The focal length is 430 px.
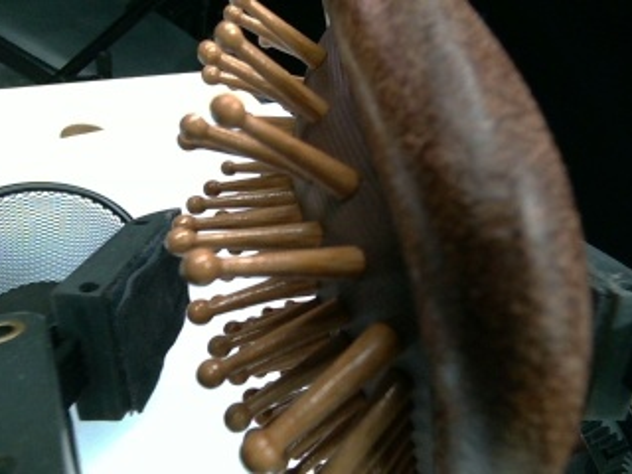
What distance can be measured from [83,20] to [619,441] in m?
1.042

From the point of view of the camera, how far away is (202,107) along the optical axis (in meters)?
0.511

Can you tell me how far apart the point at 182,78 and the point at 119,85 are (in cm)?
8.7

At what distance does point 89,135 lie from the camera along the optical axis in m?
0.390

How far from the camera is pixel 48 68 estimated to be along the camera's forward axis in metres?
0.733

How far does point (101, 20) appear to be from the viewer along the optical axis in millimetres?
873

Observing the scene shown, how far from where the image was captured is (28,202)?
21.5 cm

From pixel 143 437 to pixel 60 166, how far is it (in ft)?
0.764

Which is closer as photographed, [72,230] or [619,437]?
[619,437]

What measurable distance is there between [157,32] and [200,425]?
2.898 ft

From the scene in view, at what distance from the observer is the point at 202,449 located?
268mm

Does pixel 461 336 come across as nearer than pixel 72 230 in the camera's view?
Yes

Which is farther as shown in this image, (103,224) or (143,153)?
(143,153)

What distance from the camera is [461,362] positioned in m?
0.059

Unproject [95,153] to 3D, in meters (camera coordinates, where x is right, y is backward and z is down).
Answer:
(-0.199, -0.380, -0.076)

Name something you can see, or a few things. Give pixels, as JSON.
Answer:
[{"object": "ball-tipped bristles", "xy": [267, 261]}]

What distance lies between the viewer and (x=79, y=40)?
0.805 metres

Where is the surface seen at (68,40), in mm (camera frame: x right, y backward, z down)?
(-468, -790, -371)
